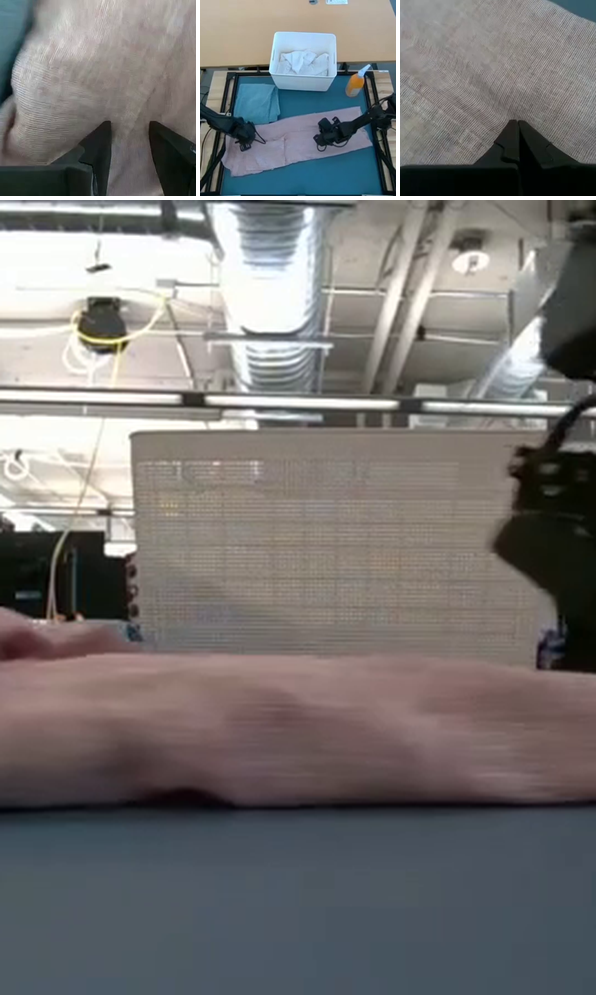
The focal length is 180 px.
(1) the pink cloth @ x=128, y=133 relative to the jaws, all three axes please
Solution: 1 mm to the left, 2 mm down and 0 mm back
